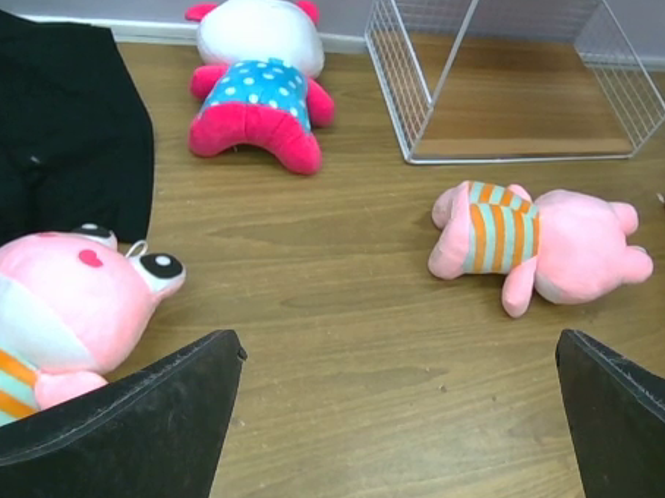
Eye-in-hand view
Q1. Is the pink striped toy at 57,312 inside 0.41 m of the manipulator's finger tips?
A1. Yes.

